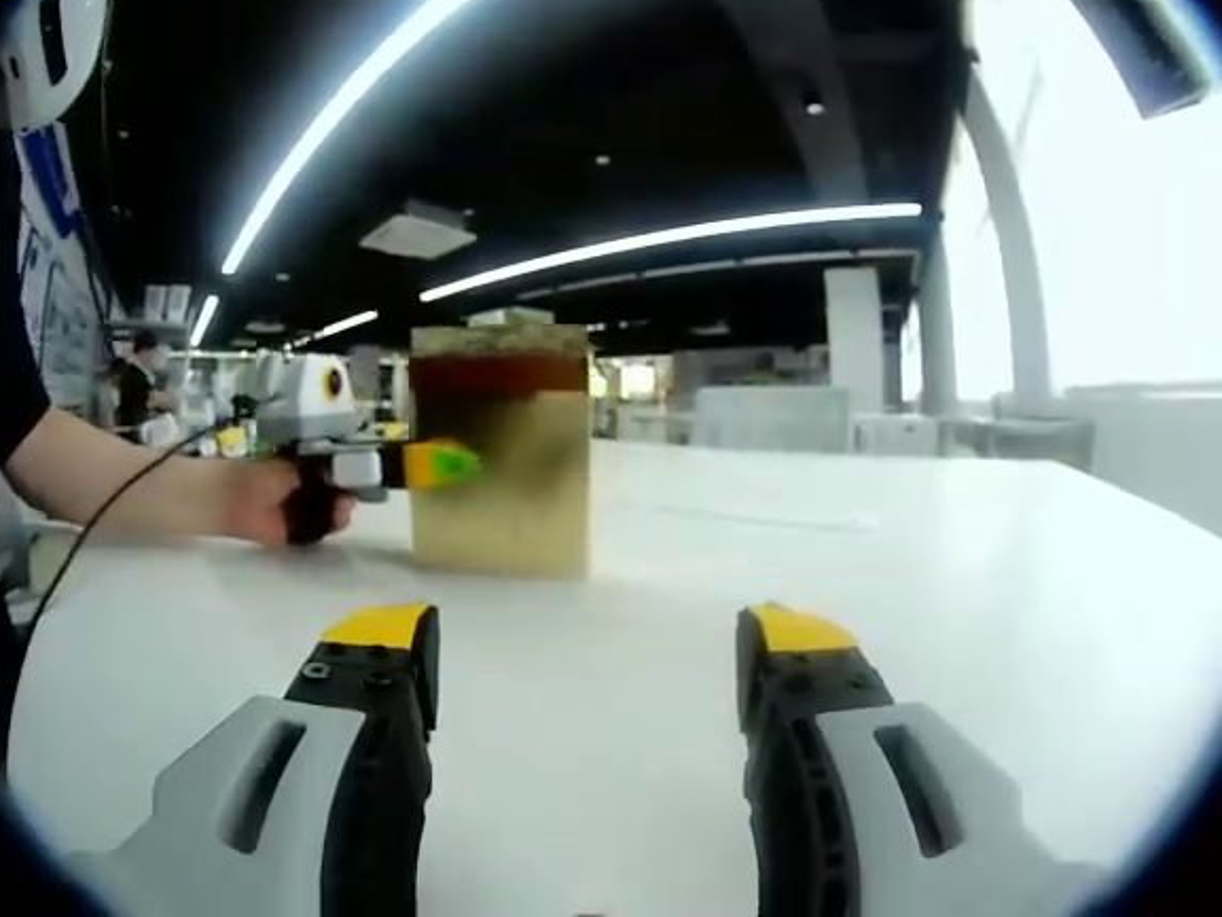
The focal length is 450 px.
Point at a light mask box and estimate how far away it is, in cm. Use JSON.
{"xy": [498, 447], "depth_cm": 29.6}
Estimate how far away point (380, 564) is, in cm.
30.2
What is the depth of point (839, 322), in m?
4.779
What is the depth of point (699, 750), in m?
0.122
